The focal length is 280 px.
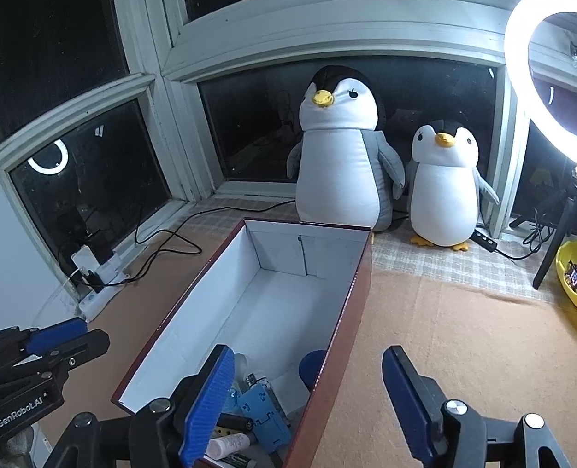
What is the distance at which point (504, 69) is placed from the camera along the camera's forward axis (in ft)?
0.945

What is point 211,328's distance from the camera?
1.190ft

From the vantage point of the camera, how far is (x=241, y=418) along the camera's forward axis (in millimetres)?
248

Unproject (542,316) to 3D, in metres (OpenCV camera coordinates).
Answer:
(0.372, 0.104, 0.279)

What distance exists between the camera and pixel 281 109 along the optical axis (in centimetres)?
56.9

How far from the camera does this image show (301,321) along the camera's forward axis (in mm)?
370

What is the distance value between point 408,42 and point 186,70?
449mm

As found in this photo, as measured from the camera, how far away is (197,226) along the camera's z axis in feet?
2.097

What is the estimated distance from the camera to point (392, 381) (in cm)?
9.1

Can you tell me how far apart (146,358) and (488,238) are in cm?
55.3

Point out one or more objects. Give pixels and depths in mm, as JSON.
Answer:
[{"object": "white tube", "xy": [227, 446], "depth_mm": 195}, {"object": "box", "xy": [343, 320], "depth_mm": 248}, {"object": "black cylinder", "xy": [234, 423], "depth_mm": 245}]

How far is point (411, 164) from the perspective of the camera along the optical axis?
16.64 inches

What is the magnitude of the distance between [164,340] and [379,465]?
0.267 m

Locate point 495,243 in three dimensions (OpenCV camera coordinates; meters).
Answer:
(0.366, 0.004, 0.411)

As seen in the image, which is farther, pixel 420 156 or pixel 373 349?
pixel 420 156

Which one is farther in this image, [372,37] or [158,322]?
[158,322]

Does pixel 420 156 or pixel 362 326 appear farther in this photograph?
pixel 420 156

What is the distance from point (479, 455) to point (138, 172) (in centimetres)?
76.4
